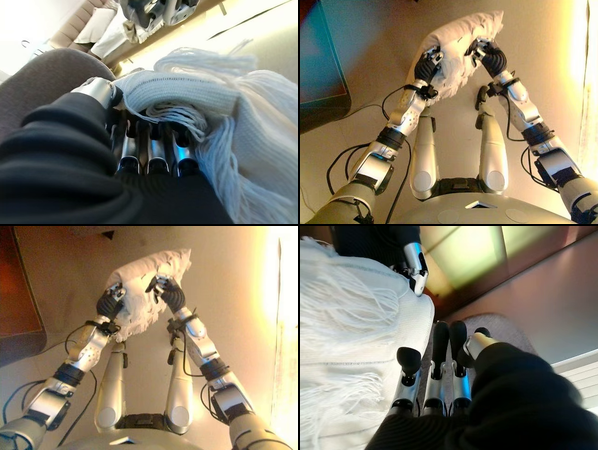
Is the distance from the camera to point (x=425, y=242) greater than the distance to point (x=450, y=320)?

No.

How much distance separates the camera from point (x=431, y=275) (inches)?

About 39.3 inches.

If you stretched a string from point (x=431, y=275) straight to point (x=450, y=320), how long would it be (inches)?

About 18.5 inches.

